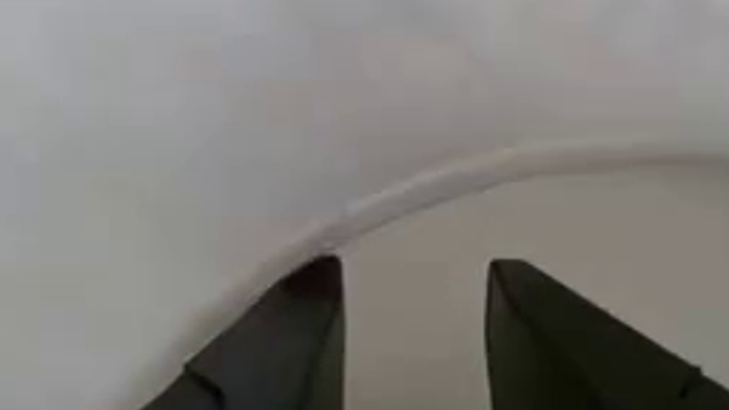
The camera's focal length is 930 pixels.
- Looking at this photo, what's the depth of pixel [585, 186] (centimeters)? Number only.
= 17.9
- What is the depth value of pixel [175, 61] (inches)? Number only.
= 7.0
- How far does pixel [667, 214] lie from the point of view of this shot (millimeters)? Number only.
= 180
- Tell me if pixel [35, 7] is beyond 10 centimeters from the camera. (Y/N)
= Y
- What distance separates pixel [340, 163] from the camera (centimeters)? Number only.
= 18.0
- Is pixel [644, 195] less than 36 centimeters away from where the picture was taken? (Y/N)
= Y
